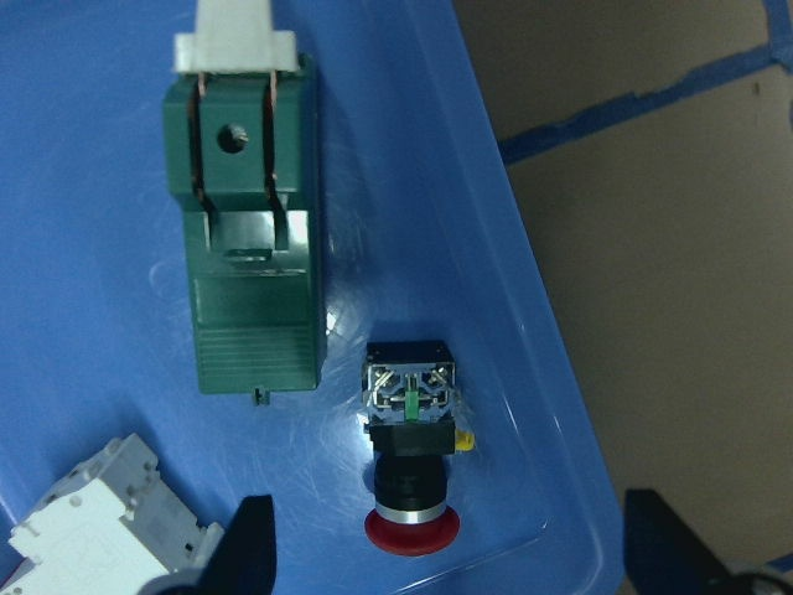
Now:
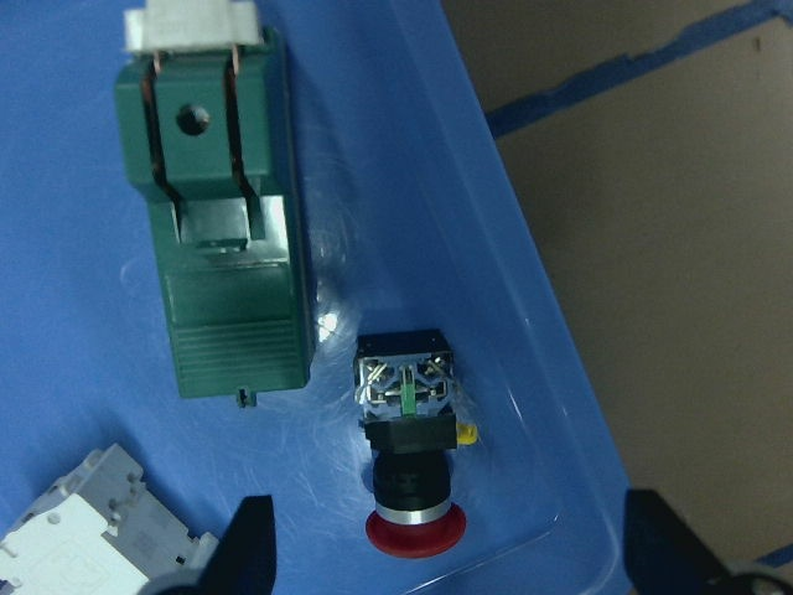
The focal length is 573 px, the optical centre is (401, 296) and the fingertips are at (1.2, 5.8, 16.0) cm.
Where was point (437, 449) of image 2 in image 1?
[435, 454]
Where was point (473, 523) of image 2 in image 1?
[466, 526]
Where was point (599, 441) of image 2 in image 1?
[587, 455]
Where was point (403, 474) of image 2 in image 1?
[402, 475]
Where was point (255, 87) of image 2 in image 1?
[291, 110]
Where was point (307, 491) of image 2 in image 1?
[311, 488]
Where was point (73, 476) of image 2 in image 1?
[95, 462]
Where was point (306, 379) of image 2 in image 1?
[317, 382]
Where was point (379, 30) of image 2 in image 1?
[403, 61]
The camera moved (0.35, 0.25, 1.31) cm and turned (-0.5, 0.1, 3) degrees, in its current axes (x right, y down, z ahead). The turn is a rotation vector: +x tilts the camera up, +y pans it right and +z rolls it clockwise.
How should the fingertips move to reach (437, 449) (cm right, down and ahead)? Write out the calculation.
In image 1: (435, 454)
Lens distortion: small
Corrected for the turn = (435, 454) rotated by (0.5, -0.1, -3) degrees = (442, 447)
Shift in x = 442 - 437 = 5 px, too small to triangulate
Depth by eye: about 19.7 cm
Right of the camera = (x - centre x) * depth / focal length = (437 - 401) * 19.7 / 573 = 1.2 cm
Down from the camera = (y - centre y) * depth / focal length = (449 - 296) * 19.7 / 573 = 5.3 cm
From the fingertips = (right, down, depth) - fingertips = (1.2, 5.3, 19.7) - (1.2, 5.8, 16.0) = (0.0, -0.5, 3.7) cm
Between the fingers? no
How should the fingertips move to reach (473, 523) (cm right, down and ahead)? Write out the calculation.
In image 1: (466, 526)
Lens distortion: small
Corrected for the turn = (466, 526) rotated by (0.5, -0.1, -3) degrees = (477, 516)
Shift in y = 516 - 523 = -7 px, too small to triangulate
Depth by eye: about 23.8 cm
Right of the camera = (x - centre x) * depth / focal length = (473 - 401) * 23.8 / 573 = 3.0 cm
Down from the camera = (y - centre y) * depth / focal length = (523 - 296) * 23.8 / 573 = 9.4 cm
From the fingertips = (right, down, depth) - fingertips = (3.0, 9.4, 23.8) - (1.2, 5.8, 16.0) = (1.8, 3.6, 7.8) cm
Between the fingers? no
